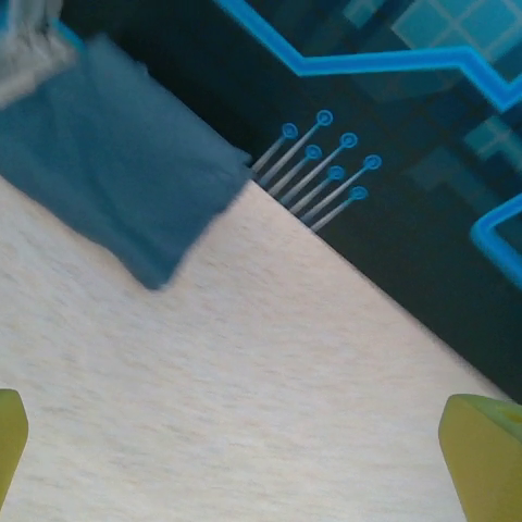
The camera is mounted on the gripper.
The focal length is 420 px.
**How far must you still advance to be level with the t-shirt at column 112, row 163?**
approximately 13.0 inches

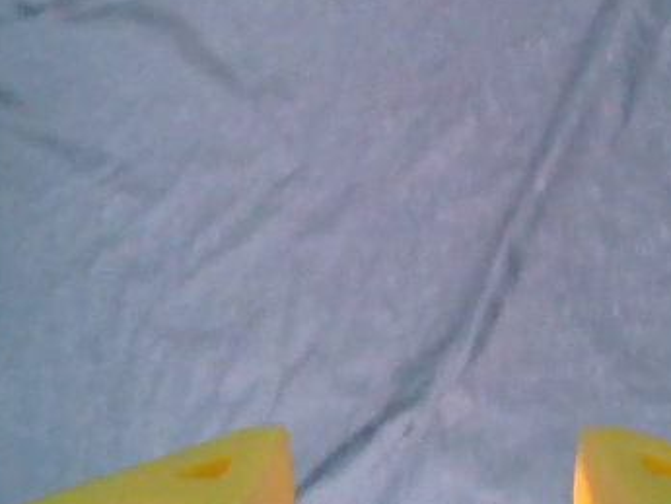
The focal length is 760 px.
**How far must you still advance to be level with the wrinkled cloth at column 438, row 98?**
approximately 8.7 inches

